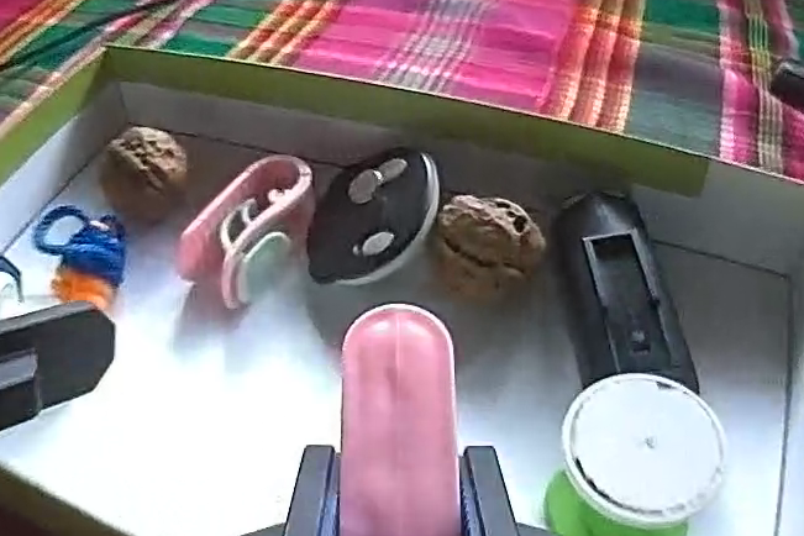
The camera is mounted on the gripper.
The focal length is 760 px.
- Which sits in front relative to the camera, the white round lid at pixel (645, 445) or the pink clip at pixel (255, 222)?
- the white round lid
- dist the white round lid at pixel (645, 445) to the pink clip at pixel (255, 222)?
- 11.9cm
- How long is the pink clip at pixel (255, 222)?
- 4.6cm
